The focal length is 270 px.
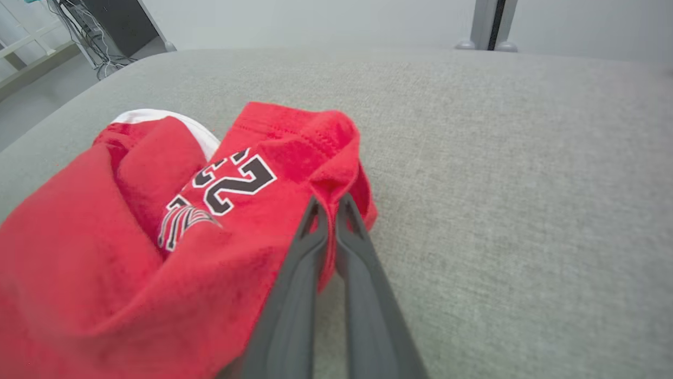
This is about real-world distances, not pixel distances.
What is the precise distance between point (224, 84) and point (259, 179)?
21.3 cm

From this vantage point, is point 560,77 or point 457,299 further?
point 560,77

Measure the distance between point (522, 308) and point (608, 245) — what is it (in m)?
0.052

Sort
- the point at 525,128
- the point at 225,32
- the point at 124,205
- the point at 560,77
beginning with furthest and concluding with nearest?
the point at 225,32, the point at 560,77, the point at 525,128, the point at 124,205

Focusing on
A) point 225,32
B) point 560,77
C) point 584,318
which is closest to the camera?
point 584,318

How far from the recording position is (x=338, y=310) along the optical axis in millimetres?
119

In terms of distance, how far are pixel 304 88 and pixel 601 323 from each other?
0.249m

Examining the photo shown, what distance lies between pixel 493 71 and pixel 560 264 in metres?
0.174

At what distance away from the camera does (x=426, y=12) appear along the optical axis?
1.568 ft

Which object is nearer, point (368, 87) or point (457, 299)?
point (457, 299)

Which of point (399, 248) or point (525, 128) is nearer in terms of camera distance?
point (399, 248)

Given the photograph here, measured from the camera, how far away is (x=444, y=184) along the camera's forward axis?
0.148 m

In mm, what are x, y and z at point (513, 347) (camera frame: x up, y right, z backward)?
(-60, 67, -99)

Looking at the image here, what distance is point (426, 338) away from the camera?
4.17 inches

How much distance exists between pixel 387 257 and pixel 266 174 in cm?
7.3

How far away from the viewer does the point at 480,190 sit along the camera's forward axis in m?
0.142

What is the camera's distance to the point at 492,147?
0.159 m

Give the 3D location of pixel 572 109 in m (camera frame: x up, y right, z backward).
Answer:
(0.054, 0.158, -0.171)

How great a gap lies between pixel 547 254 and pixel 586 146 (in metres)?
0.081

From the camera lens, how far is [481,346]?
0.101 meters

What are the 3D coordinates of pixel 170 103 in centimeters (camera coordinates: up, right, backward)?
(9.6, -18.5, -28.7)

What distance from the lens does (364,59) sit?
27.5 centimetres

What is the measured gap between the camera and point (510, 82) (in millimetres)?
203
